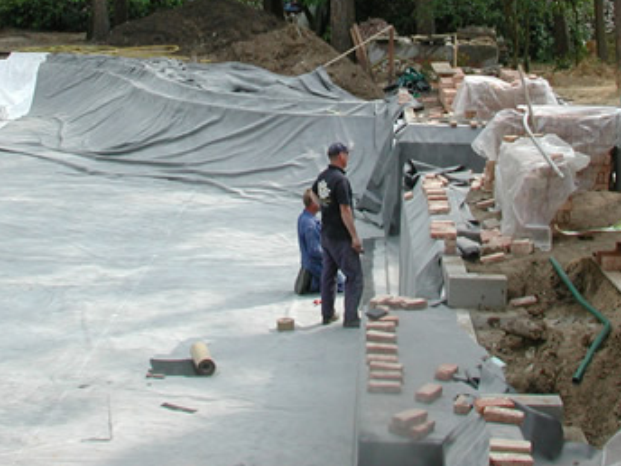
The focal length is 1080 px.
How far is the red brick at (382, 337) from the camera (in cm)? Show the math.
Edges: (365, 335), (396, 337)
Actual size ≈ 19.4 cm
Size in pixels = sqrt((396 - 365)^2 + (337 - 335)^2) = 31 px
Distance = focal length * actual size / size in pixels = 1080 * 19.4 / 31 = 675.9 cm
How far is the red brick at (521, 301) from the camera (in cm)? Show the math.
Edges: (509, 304), (537, 299)
Actual size ≈ 20.7 cm
Size in pixels = sqrt((537 - 509)^2 + (304 - 299)^2) = 28 px
Distance = focal length * actual size / size in pixels = 1080 * 20.7 / 28 = 798.4 cm
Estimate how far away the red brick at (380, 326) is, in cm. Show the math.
Edges: (364, 326), (395, 326)
Actual size ≈ 19.7 cm
Size in pixels = 395 - 364 = 31 px
Distance = focal length * actual size / size in pixels = 1080 * 19.7 / 31 = 686.3 cm
